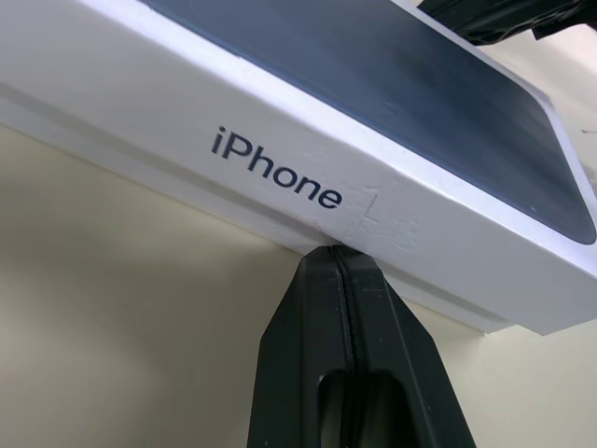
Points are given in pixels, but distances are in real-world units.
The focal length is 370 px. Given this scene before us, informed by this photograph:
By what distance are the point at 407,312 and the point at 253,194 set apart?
4.0cm

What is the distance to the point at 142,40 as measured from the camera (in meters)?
0.06

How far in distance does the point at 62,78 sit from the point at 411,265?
0.08 metres

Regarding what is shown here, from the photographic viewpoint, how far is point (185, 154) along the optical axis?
0.07 m

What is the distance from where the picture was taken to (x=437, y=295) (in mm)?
102

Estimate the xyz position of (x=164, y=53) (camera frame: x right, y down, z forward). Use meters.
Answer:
(-0.022, -0.028, 0.059)

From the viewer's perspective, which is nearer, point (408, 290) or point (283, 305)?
point (283, 305)

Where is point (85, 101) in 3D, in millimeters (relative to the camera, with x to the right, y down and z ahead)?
(-40, -23, 67)

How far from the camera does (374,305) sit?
0.220ft

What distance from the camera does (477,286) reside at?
9.1cm

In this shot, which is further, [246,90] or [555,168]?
[555,168]

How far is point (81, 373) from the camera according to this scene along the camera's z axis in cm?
7.3

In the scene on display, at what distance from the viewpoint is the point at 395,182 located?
2.81 inches

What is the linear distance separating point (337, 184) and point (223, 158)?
0.076 ft

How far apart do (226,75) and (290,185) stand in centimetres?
2.5

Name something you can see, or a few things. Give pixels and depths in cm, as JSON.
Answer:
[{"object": "white box", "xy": [168, 159], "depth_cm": 7.7}]

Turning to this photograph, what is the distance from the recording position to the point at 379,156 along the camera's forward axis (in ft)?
0.23
